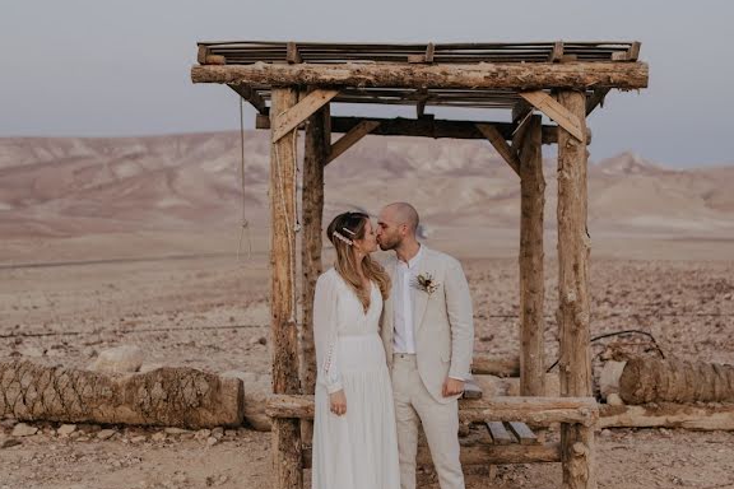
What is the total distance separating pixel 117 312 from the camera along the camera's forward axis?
18.8 m

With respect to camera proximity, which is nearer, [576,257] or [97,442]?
[576,257]

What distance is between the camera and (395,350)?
5.34m

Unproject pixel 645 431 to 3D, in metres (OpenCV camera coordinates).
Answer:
(2.82, 1.89, 8.32)

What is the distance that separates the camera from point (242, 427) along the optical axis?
837cm

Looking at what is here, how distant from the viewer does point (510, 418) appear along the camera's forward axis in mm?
6059

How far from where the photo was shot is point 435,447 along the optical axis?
17.6 ft

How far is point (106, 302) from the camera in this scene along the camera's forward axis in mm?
20930

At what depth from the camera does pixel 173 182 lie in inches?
2873

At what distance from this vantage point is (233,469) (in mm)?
7250

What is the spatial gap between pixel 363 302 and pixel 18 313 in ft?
50.1

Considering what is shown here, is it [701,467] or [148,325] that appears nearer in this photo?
[701,467]

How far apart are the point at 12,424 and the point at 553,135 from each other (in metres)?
5.98

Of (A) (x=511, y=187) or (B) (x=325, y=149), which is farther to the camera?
(A) (x=511, y=187)

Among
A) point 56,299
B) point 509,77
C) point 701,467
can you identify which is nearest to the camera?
point 509,77

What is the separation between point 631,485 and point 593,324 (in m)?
8.66

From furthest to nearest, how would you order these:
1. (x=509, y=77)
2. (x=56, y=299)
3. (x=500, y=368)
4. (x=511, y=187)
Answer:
(x=511, y=187), (x=56, y=299), (x=500, y=368), (x=509, y=77)

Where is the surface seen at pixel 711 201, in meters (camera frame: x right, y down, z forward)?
(26.63, -3.30, 63.09)

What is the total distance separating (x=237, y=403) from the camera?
8.21 m

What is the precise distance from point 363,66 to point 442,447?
2.75m

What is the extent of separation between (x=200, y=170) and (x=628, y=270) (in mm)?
59901

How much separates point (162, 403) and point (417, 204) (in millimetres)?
59570

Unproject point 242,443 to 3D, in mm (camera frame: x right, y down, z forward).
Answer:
(-1161, 1871, 7927)
